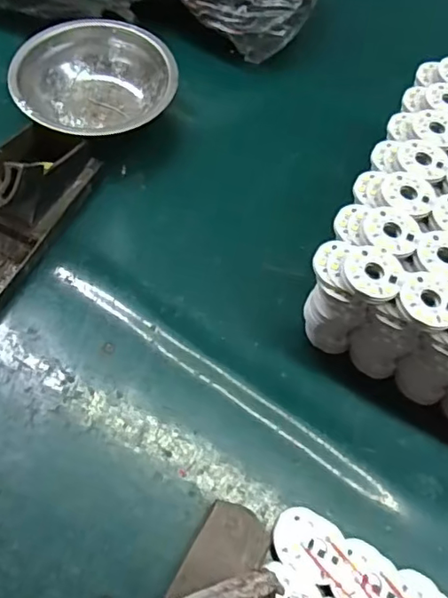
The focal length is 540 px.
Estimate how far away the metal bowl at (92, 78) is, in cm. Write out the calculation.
Edge pixels: (6, 77), (179, 77)
Physical span ~ 14.1 cm
Apparent span = 179 - 6 = 173 px
Depth = focal length * physical span / apparent span = 540 * 14.1 / 173 = 44.0 cm
